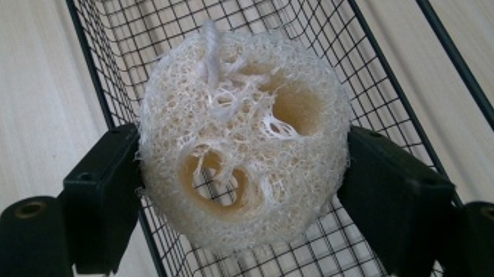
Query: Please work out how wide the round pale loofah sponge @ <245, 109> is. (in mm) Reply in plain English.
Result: Close to 50 millimetres.
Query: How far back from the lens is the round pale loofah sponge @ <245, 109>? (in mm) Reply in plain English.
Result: I'd estimate 73 millimetres.
